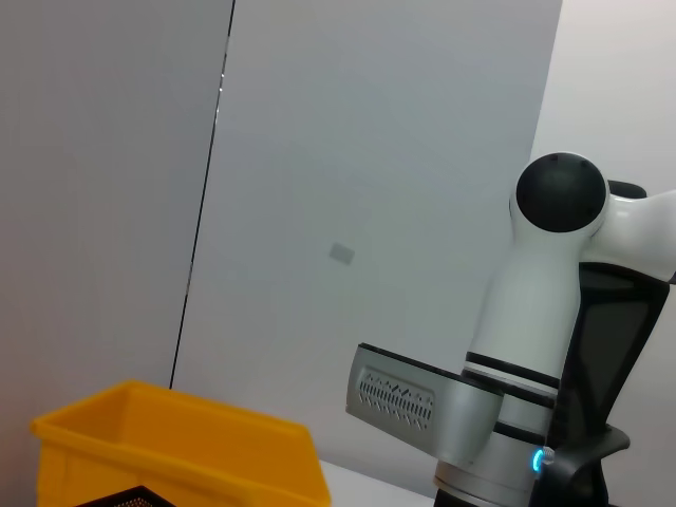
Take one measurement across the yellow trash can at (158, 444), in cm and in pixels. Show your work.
Actual size ~ 21.9 cm
Edge pixels: (42, 444), (312, 444)
Apparent size = 312 - 42 = 270 px
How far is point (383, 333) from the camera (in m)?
0.817
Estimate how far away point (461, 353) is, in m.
0.798
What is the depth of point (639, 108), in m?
2.173
